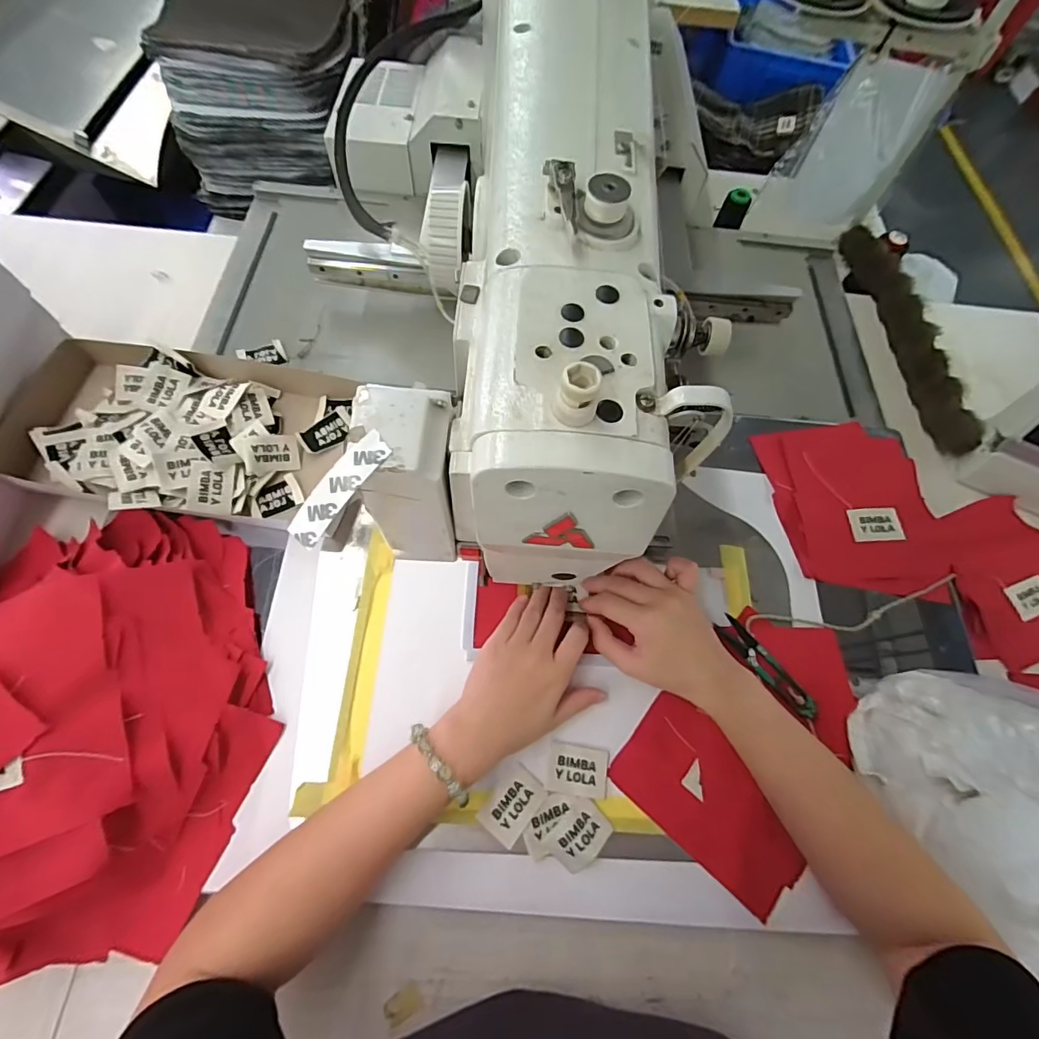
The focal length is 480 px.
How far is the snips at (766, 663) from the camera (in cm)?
43.0
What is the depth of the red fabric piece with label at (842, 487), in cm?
50.9
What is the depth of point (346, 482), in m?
0.211
